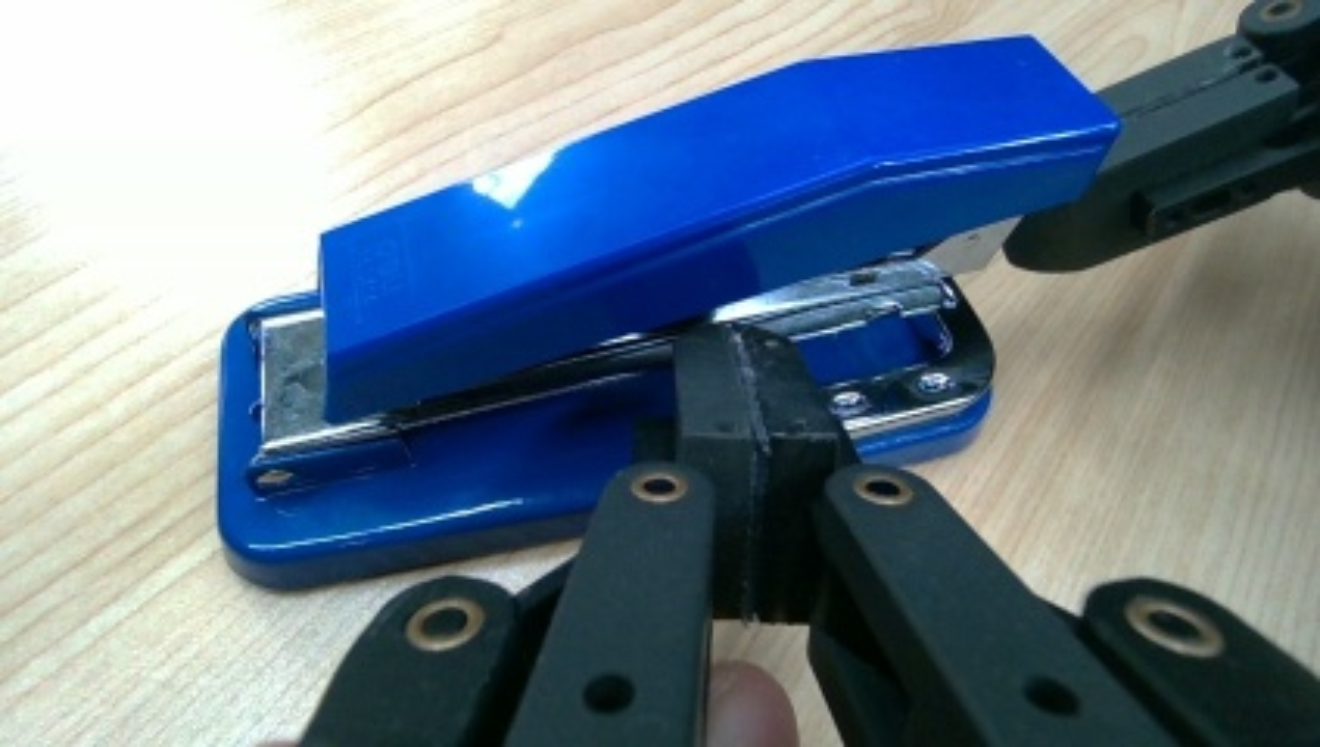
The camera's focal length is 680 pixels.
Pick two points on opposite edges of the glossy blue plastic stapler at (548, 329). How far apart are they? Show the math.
Physical span ≈ 12.6 cm
Edge pixels: (223, 401), (995, 231)
Apparent span = √((995 − 223)² + (401 − 231)²) = 790 px
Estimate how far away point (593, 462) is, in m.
0.105
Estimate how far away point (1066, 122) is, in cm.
8.8
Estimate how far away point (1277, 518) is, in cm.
13.2
